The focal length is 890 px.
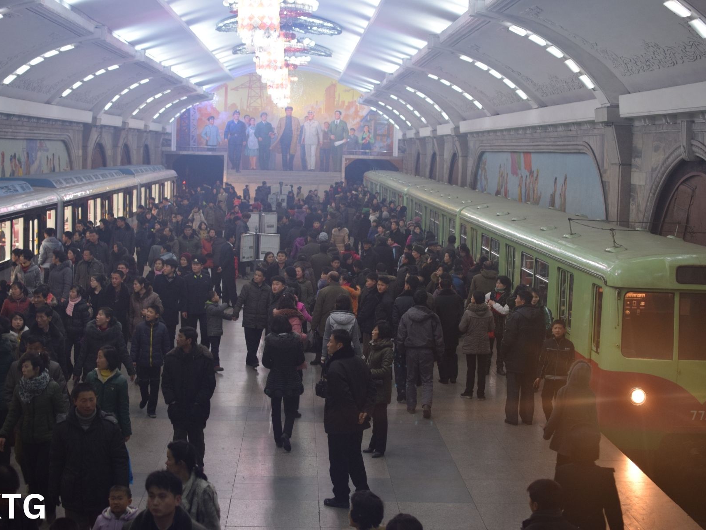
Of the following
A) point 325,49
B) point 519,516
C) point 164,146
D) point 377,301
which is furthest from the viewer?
point 164,146

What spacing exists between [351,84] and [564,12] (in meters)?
33.2

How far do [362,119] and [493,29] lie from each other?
40.3 m

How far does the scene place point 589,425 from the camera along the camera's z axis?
6.25 m

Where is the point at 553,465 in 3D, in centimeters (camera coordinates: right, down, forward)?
(189, 189, 843)

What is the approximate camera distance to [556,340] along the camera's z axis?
895cm

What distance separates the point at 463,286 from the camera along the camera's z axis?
13708mm

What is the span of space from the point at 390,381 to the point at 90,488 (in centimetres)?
350

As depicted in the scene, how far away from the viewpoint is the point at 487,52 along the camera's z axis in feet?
62.6

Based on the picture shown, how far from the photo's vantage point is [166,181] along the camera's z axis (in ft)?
127

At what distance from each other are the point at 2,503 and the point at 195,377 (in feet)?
8.62

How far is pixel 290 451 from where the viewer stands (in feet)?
28.2

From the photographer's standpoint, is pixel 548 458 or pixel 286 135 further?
pixel 286 135

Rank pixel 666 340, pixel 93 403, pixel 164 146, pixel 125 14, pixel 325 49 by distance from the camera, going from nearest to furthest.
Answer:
pixel 93 403, pixel 666 340, pixel 125 14, pixel 325 49, pixel 164 146

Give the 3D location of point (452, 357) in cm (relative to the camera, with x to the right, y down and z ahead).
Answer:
(130, 121, 1162)

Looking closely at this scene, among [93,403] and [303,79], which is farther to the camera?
[303,79]

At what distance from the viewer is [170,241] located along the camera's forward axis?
16650 millimetres

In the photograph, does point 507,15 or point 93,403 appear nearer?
point 93,403

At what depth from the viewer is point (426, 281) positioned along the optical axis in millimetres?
13287

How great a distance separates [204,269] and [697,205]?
800 cm

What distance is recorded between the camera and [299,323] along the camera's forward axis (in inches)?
385

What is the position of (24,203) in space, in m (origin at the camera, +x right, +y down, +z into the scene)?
(-6.24, -1.17, 16.91)

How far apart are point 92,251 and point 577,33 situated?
8.43m
